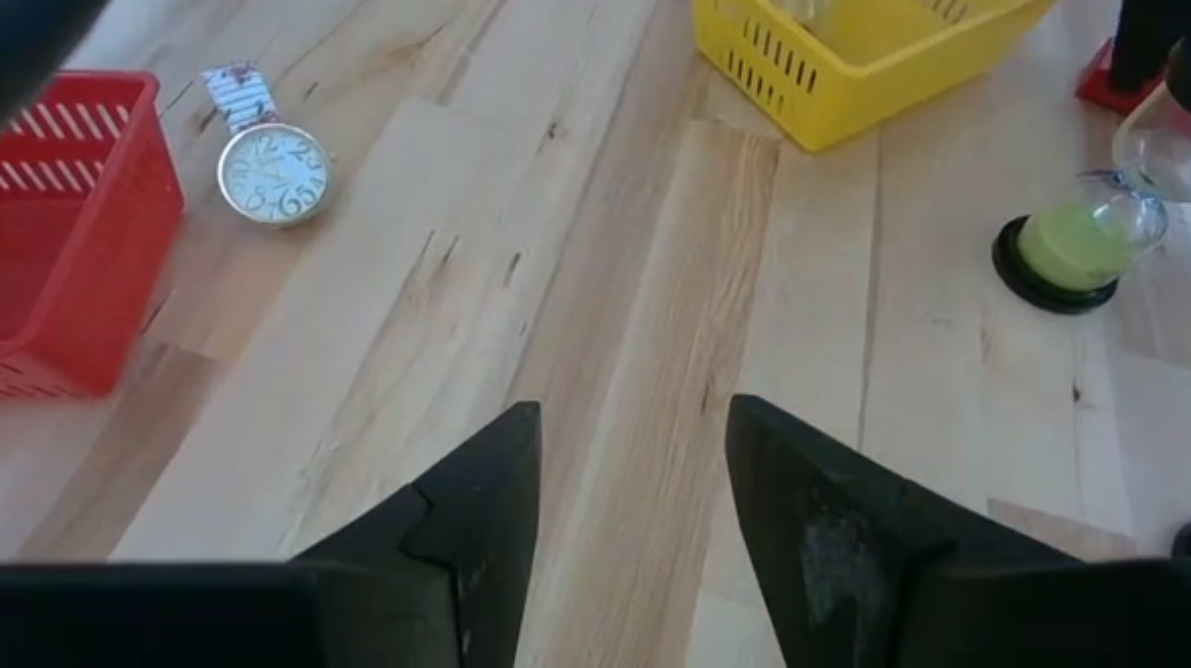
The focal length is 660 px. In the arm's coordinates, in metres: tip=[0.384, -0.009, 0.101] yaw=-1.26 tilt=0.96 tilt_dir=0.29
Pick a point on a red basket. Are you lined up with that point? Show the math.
Red basket: at (41, 243)
Where the gripper would land if it went straight down: (607, 580)
Offset right in the picture ≈ -0.220 m
Offset up in the picture ≈ 0.122 m
Picture right, in the arm's axes = (cos(yaw), sin(yaw)) = (cos(-1.26), sin(-1.26)) = (0.306, -0.952)
Picture up, in the arm's axes = (-sin(yaw), cos(yaw)) = (0.952, 0.306)
Move = offset right × picture right + offset up × picture up = -0.220 × (0.306, -0.952) + 0.122 × (0.952, 0.306) = (0.049, 0.247) m
Goal = tip + move = (0.384, -0.009) + (0.049, 0.247) = (0.433, 0.238) m
Length of the move = √(0.049² + 0.247²) = 0.252 m
Lined up (within 0.02 m)? 0.252 ≥ 0.02, so no
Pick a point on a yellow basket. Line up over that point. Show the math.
Yellow basket: at (882, 31)
Where the gripper would land if it went straight down: (607, 580)
Offset right in the picture ≈ 0.154 m
Offset up in the picture ≈ 0.274 m
Picture right, in the arm's axes = (cos(yaw), sin(yaw)) = (cos(-1.26), sin(-1.26)) = (0.306, -0.952)
Picture up, in the arm's axes = (-sin(yaw), cos(yaw)) = (0.952, 0.306)
Move = offset right × picture right + offset up × picture up = 0.154 × (0.306, -0.952) + 0.274 × (0.952, 0.306) = (0.308, -0.063) m
Goal = tip + move = (0.384, -0.009) + (0.308, -0.063) = (0.692, -0.072) m
Length of the move = √(0.308² + (-0.063)²) = 0.314 m
Lined up to begin with (within 0.02 m)? 0.314 ≥ 0.02, so no
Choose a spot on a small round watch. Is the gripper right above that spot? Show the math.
Small round watch: at (268, 171)
Where the gripper would land if it went straight down: (607, 580)
Offset right in the picture ≈ -0.129 m
Offset up in the picture ≈ 0.143 m
Picture right, in the arm's axes = (cos(yaw), sin(yaw)) = (cos(-1.26), sin(-1.26)) = (0.306, -0.952)
Picture up, in the arm's axes = (-sin(yaw), cos(yaw)) = (0.952, 0.306)
Move = offset right × picture right + offset up × picture up = -0.129 × (0.306, -0.952) + 0.143 × (0.952, 0.306) = (0.097, 0.167) m
Goal = tip + move = (0.384, -0.009) + (0.097, 0.167) = (0.481, 0.158) m
Length of the move = √(0.097² + 0.167²) = 0.193 m
Lined up (within 0.02 m)? 0.193 ≥ 0.02, so no
